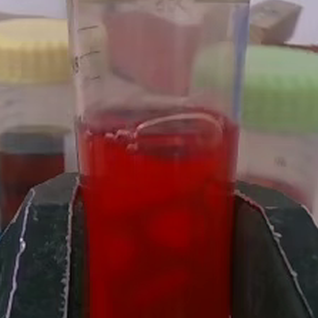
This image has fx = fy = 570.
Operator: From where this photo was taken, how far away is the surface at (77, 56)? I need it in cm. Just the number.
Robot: 8.2
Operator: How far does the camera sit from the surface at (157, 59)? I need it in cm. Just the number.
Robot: 7.6
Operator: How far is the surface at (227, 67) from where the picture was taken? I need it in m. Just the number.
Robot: 0.080
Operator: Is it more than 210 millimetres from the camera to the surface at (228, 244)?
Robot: No.
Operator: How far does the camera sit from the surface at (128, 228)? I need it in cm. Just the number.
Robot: 8.3
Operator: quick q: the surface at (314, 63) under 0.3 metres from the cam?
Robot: Yes.
